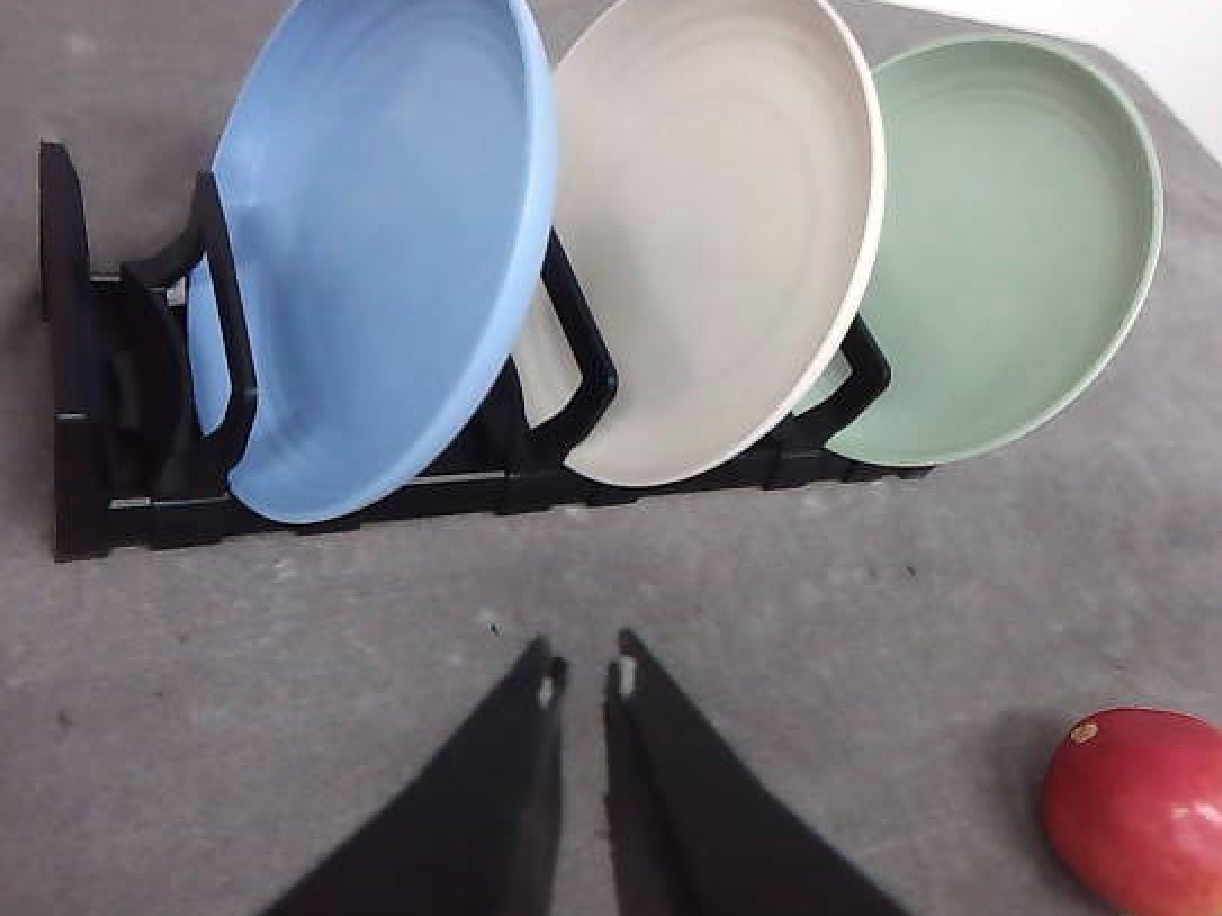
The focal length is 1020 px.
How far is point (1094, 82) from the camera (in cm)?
43.1
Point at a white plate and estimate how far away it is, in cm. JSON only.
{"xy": [721, 131], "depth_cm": 41.6}
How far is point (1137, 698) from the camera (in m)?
0.500
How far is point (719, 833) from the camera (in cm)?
8.2
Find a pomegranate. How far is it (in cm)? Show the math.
Position in the image: (1160, 815)
Edge pixels: (1132, 912), (1192, 716)
Size in the image = sqrt((1192 - 1132)^2 + (912 - 716)^2) = 205 px
Real size ≈ 7.9 cm
Depth = focal length * real size / size in the image = 1020 * 7.9 / 205 = 39.3 cm
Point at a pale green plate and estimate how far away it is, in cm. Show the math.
Position in the image: (1025, 192)
Edge pixels: (980, 450), (1033, 39)
Size in the image = sqrt((1033 - 980)^2 + (450 - 39)^2) = 414 px
Real size ≈ 18.3 cm
Depth = focal length * real size / size in the image = 1020 * 18.3 / 414 = 45.1 cm
